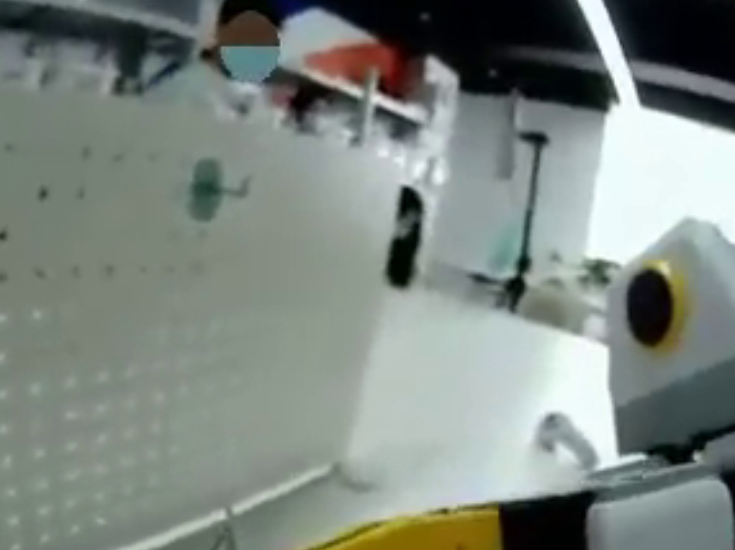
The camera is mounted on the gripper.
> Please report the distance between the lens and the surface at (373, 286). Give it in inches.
That's 24.2 inches.
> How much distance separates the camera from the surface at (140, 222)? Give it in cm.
Roughly 34.8 centimeters.
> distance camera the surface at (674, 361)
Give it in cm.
The surface at (674, 361) sits about 13.9 centimeters away.
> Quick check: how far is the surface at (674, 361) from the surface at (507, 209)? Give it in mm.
~5203 millimeters
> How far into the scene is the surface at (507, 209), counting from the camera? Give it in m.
About 5.139 meters.
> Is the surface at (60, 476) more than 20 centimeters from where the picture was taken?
Yes.
